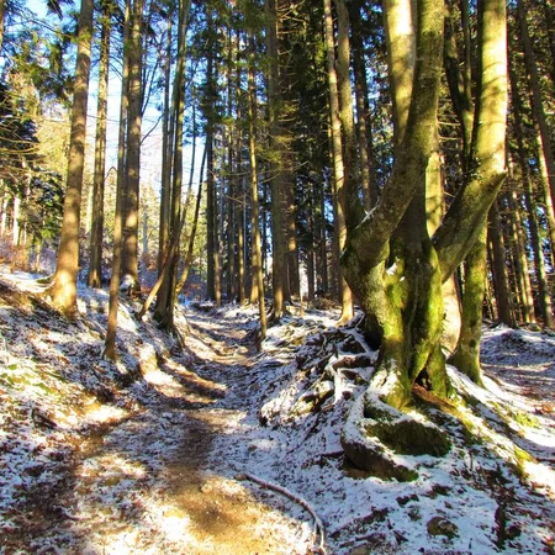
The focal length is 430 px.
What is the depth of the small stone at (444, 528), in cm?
355.3
